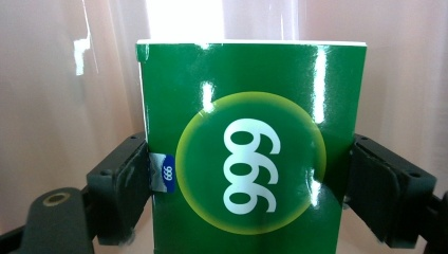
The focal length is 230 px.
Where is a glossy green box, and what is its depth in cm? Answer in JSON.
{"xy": [250, 103], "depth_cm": 7.6}
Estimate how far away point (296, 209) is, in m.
0.084
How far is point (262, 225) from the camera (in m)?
0.086
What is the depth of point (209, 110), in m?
0.077
